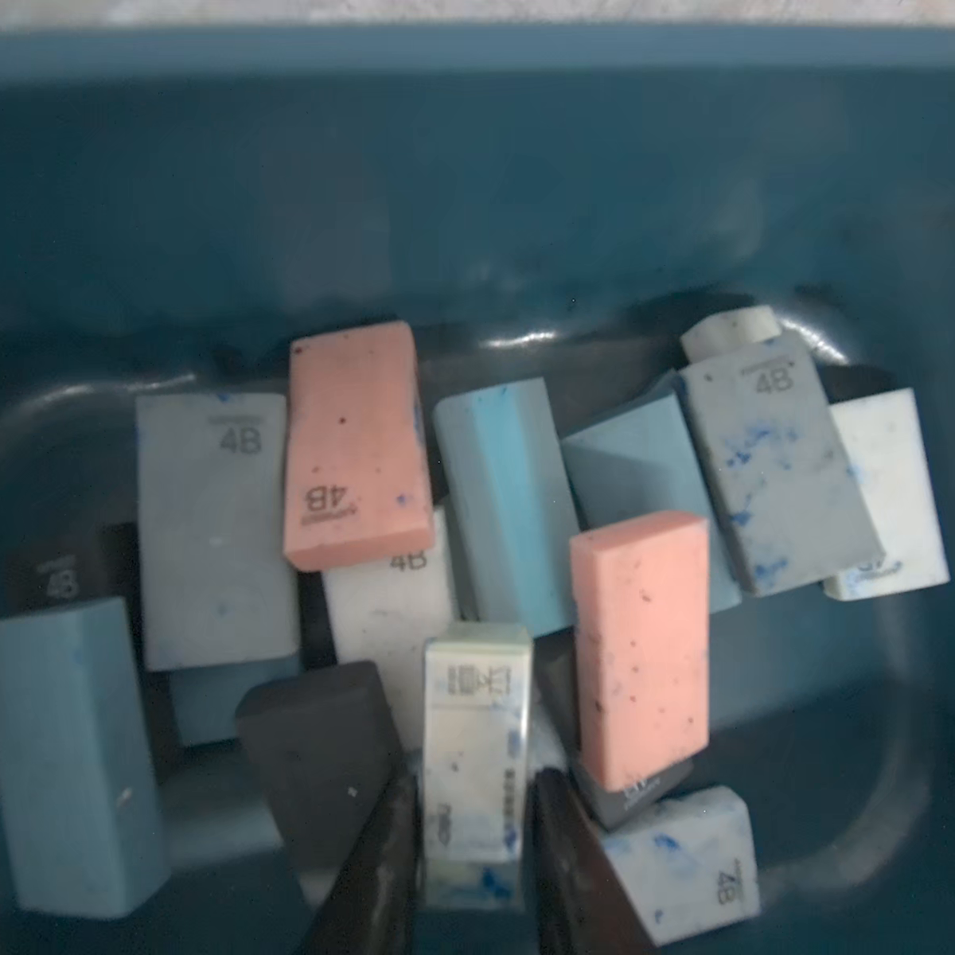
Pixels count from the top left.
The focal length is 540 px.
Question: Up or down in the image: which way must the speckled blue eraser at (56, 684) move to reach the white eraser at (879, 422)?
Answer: up

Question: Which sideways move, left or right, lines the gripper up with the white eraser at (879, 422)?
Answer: right

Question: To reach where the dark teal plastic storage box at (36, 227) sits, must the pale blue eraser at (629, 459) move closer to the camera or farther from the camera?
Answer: closer

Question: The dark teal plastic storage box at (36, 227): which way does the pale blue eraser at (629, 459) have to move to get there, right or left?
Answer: left

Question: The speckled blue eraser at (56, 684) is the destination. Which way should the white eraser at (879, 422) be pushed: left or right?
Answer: left

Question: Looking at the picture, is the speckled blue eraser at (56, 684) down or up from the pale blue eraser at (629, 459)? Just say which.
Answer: down

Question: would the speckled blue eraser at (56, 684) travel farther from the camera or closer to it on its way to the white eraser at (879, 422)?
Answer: farther

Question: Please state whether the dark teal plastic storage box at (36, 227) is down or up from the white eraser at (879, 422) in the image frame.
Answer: up

